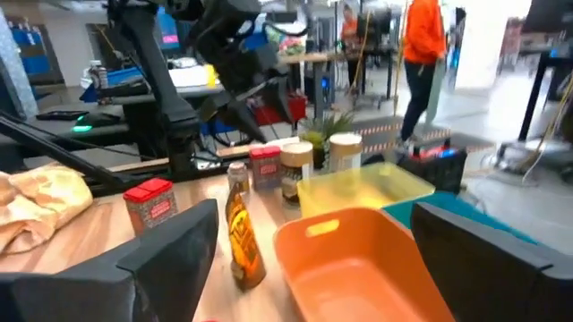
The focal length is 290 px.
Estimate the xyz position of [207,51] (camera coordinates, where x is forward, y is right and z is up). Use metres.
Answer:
(0.424, -0.122, 0.163)

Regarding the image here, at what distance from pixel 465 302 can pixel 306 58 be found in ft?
7.947

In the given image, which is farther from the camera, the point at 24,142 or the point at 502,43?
the point at 502,43

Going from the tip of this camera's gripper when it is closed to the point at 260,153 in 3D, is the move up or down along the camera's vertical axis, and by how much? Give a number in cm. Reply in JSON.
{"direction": "up", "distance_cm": 3.6}

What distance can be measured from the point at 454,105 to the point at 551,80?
1303mm

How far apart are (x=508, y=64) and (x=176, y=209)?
19.567 feet

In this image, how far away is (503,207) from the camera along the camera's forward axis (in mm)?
1985

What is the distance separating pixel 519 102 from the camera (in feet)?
13.967

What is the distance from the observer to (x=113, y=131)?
83.6 centimetres

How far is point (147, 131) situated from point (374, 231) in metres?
0.760

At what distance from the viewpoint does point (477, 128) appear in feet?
11.190

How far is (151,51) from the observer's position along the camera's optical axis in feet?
1.945

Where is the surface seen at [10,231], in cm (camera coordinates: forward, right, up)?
(42.9, -41.7, -10.2)

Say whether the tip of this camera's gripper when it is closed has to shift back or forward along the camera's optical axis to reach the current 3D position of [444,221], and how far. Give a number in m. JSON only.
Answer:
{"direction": "back", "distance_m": 0.021}

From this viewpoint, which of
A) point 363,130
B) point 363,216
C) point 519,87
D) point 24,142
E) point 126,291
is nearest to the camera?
point 126,291

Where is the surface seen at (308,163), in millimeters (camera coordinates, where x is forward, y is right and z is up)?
(502, 31, -1)

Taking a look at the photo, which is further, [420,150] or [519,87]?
[519,87]

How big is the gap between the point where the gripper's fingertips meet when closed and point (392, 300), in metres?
0.278

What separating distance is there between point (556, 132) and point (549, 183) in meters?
0.814

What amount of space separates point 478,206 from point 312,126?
1.866m

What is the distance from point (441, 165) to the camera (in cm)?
185.7

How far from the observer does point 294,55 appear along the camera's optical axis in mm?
2404

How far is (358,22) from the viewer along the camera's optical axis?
411.7 cm

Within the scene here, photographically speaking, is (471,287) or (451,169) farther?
(451,169)

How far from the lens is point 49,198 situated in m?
0.481

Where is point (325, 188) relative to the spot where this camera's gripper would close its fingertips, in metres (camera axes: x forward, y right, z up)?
(0.400, 0.050, -0.026)

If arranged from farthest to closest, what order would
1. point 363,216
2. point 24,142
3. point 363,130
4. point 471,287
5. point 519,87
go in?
1. point 519,87
2. point 363,130
3. point 24,142
4. point 363,216
5. point 471,287
